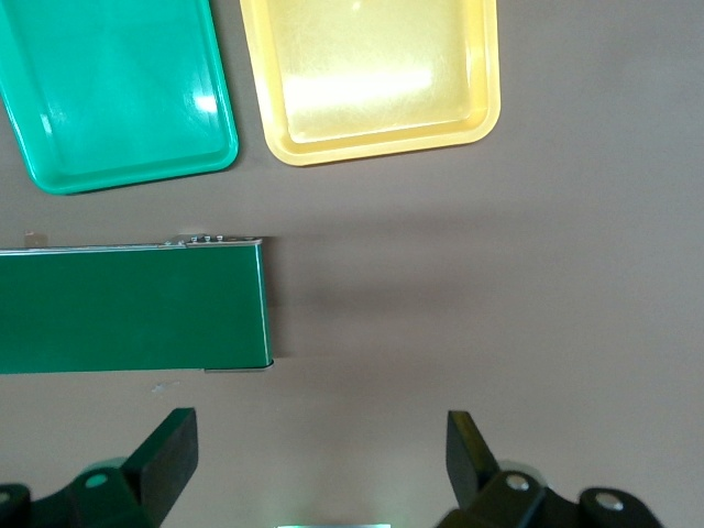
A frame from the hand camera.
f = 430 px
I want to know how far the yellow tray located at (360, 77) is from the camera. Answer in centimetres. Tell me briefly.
The yellow tray sits about 48.4 cm away.

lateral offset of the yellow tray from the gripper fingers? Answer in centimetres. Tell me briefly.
Roughly 2.0 cm to the right for the yellow tray.

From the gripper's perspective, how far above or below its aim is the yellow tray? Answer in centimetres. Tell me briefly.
Shift 23.6 cm up to line up.

